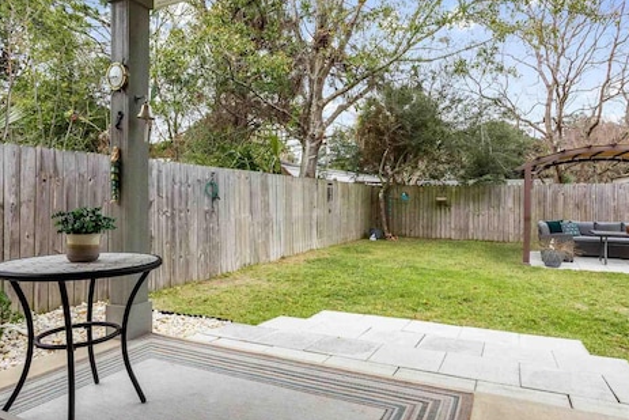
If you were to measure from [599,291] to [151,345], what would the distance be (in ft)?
16.7

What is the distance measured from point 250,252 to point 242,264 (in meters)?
0.26

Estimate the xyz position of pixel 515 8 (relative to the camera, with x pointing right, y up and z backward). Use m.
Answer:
(3.91, 3.92, -8.33)

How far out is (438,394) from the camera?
2.21m

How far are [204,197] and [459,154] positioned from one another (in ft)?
23.6

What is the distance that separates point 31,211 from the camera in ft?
11.3

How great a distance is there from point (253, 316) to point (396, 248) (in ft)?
18.7

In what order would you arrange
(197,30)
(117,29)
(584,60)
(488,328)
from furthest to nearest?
(584,60), (197,30), (488,328), (117,29)

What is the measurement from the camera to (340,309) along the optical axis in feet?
14.4

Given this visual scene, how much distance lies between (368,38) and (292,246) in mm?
4458

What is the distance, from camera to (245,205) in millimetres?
6212

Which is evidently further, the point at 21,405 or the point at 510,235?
the point at 510,235

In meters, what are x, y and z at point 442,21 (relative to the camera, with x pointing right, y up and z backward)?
(2.47, 3.66, -8.29)

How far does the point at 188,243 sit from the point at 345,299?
196 centimetres

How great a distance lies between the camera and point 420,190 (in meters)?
11.2

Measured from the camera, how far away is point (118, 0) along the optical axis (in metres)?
2.94

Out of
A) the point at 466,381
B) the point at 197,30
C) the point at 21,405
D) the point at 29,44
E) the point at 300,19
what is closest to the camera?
the point at 21,405

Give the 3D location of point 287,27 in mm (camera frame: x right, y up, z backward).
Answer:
(-577, 3857, -9070)

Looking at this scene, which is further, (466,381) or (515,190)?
(515,190)

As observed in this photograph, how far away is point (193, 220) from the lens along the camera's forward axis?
17.0 ft

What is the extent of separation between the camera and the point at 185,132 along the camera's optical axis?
890 cm

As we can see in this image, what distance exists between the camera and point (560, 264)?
22.8 feet
